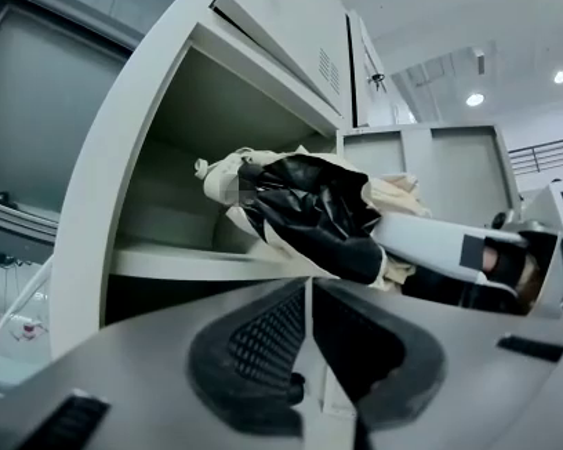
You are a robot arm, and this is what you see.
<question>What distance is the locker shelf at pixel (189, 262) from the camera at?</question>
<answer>0.193 m</answer>
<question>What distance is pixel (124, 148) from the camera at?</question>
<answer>0.113 m</answer>
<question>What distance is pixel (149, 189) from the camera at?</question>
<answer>0.431 m</answer>
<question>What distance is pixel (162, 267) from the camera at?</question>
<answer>0.176 m</answer>
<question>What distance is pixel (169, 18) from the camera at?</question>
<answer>0.110 m</answer>
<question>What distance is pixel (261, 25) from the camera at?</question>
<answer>0.155 m</answer>
